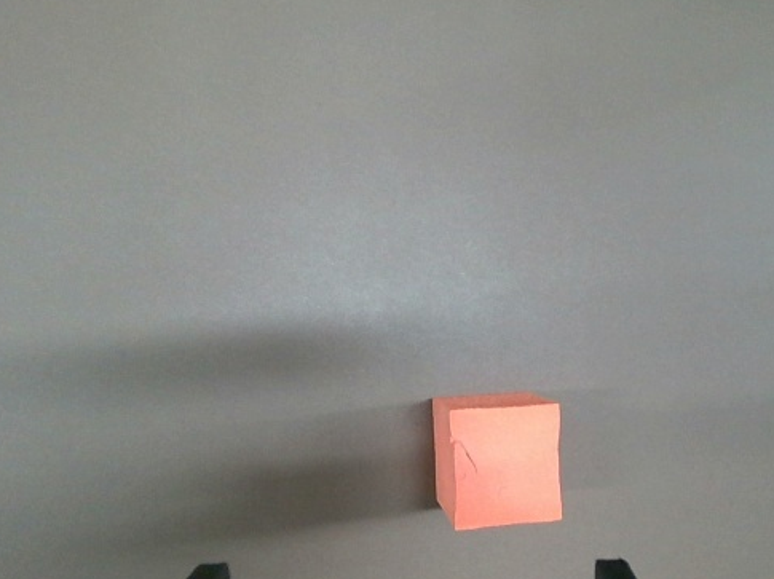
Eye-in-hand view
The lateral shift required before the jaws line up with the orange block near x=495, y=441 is 3.2 centimeters to the right.
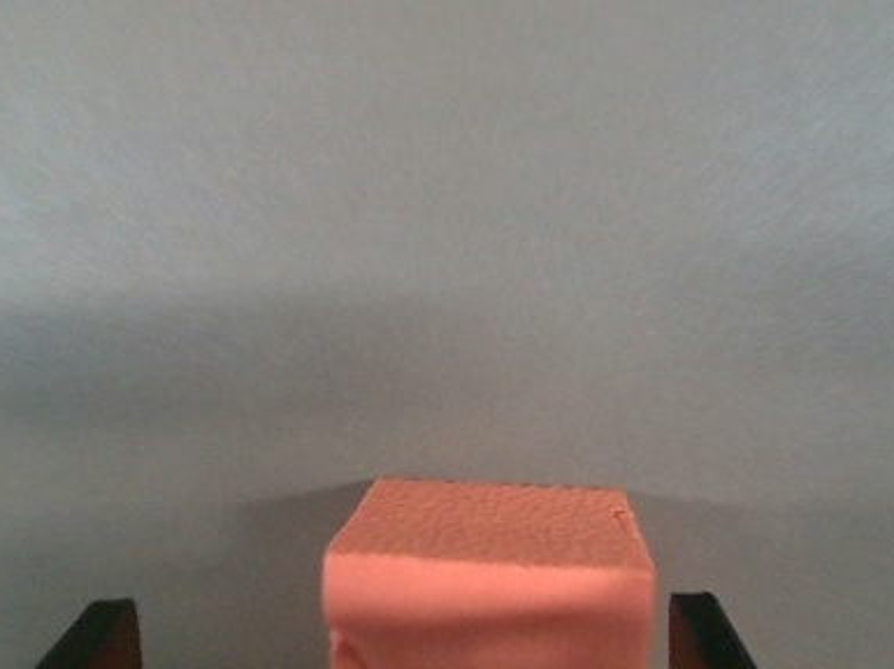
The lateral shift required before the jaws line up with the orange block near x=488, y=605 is 1.5 centimeters to the right.
